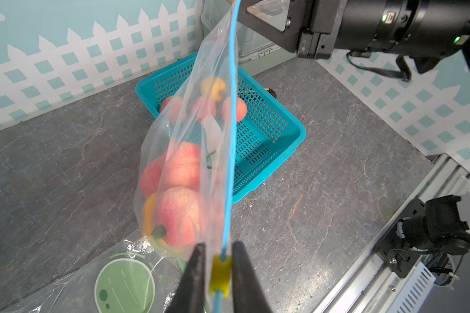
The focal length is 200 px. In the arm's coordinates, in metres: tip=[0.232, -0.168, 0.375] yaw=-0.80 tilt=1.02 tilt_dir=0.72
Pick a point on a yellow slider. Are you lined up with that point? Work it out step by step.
Yellow slider: at (220, 275)
Going straight down, the gripper lands at: (217, 255)
Offset right in the picture ≈ 0.001 m
Offset up in the picture ≈ -0.008 m
Picture right, in the arm's axes = (cos(yaw), sin(yaw)) = (cos(-0.80), sin(-0.80)) = (0.697, -0.717)
Picture up, in the arm's axes = (-sin(yaw), cos(yaw)) = (0.717, 0.697)
Move = offset right · picture right + offset up · picture up = 0.001 · (0.697, -0.717) + (-0.008) · (0.717, 0.697) = (-0.005, -0.006) m
Goal = tip + move = (0.232, -0.168) + (-0.005, -0.006) = (0.227, -0.174) m
Distance to move = √((-0.005)² + (-0.006)²) = 0.008 m
Lined up (within 0.02 m)? 0.008 < 0.02, so yes
